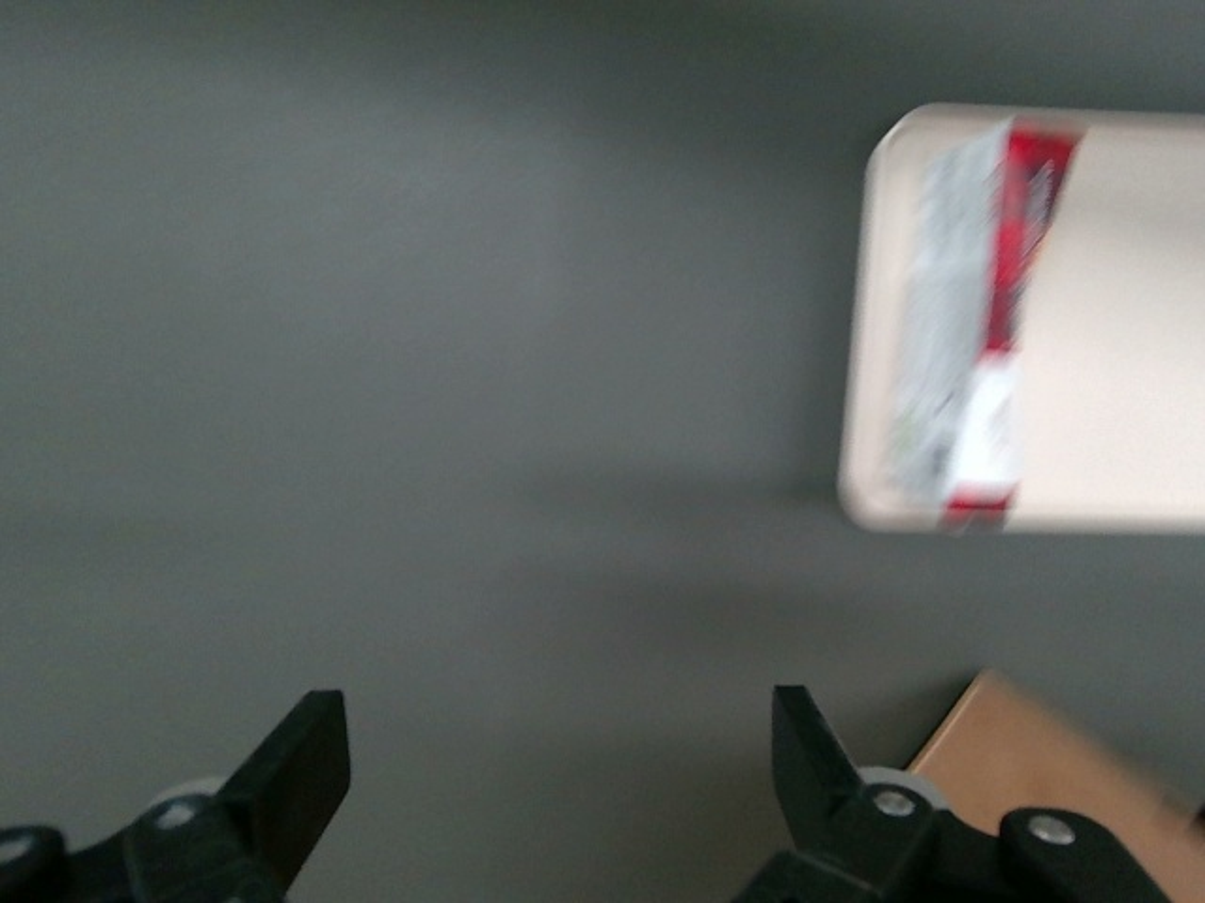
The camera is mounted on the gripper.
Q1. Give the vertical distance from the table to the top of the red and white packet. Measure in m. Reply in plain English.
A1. The top of the red and white packet is 0.100 m above the table.

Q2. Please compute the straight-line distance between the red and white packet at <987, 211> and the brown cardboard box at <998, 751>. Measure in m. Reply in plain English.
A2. The straight-line distance between the red and white packet at <987, 211> and the brown cardboard box at <998, 751> is 0.350 m.

